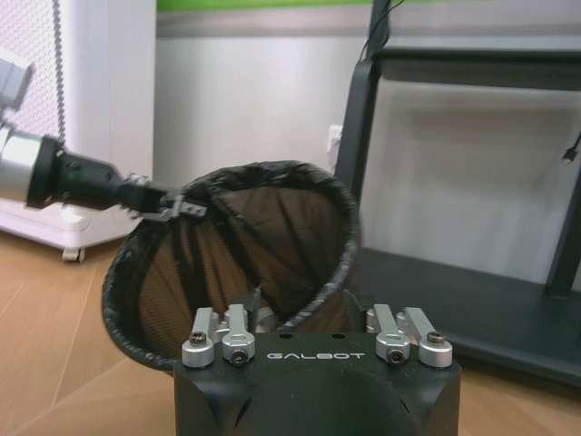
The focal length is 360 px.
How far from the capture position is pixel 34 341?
62.3cm

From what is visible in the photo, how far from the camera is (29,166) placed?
0.290m

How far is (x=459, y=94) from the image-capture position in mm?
947

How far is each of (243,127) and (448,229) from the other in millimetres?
735

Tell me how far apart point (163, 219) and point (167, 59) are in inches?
45.60

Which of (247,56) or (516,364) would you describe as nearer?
(516,364)

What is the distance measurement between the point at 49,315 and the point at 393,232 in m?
0.901

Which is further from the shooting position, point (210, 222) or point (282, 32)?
point (282, 32)

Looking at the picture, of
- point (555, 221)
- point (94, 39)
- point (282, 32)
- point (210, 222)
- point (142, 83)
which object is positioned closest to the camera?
point (210, 222)

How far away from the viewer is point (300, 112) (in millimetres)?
1134

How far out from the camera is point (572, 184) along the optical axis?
88.2cm

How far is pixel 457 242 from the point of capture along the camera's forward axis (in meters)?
1.016

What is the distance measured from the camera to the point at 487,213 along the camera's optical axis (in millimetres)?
972

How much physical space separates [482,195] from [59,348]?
1.041 m

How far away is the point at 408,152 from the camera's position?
1.027 metres

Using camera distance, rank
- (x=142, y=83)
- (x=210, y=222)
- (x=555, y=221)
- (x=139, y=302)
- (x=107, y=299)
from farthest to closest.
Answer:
1. (x=142, y=83)
2. (x=555, y=221)
3. (x=210, y=222)
4. (x=139, y=302)
5. (x=107, y=299)

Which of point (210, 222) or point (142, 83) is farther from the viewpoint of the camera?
point (142, 83)

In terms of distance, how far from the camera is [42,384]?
1.742ft

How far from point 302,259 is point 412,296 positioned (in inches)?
18.48

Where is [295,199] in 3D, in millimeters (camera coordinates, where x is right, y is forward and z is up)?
(10, 381, 23)

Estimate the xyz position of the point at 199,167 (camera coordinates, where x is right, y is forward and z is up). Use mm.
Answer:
(-323, 1329, 201)

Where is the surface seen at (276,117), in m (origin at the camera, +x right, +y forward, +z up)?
(-0.031, 1.169, 0.342)

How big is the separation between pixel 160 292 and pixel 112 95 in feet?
2.460
